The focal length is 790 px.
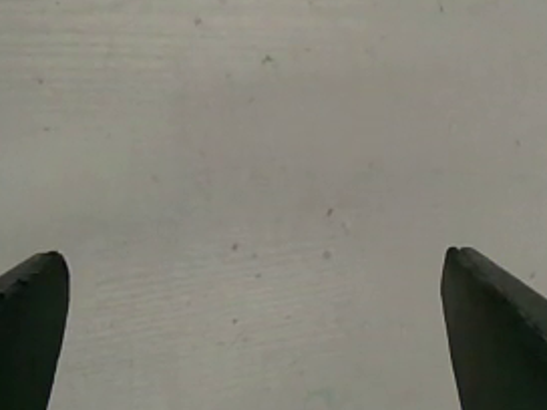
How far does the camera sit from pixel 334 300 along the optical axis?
1.126 ft

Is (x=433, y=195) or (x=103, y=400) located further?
(x=433, y=195)

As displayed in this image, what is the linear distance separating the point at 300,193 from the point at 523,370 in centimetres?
23.1

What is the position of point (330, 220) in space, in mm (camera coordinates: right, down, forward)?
(25, 6, 337)

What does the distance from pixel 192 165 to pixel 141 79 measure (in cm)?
3.9

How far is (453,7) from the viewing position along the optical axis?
34.4cm

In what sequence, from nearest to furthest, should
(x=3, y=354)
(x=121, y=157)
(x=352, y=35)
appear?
(x=3, y=354) < (x=121, y=157) < (x=352, y=35)

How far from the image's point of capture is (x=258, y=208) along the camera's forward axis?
32.4 centimetres

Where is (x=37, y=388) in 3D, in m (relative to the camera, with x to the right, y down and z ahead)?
(-0.039, 0.030, 0.134)

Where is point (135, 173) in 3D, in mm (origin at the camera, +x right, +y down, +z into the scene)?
(-53, -12, 304)

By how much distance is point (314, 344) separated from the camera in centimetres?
34.2

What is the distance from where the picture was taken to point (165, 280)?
1.032ft

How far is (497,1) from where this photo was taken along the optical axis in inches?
13.86

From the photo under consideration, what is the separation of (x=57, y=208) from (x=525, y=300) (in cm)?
21.5

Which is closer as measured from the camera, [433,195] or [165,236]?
[165,236]

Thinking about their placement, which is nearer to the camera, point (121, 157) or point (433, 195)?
point (121, 157)

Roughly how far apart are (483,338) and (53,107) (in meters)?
0.21

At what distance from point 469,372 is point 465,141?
0.24m

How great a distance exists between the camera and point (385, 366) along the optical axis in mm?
357

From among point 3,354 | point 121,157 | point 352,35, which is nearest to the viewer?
point 3,354

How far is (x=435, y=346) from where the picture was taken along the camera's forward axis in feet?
1.20

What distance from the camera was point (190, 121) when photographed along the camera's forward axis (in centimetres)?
30.8

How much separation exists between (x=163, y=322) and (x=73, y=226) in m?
0.05
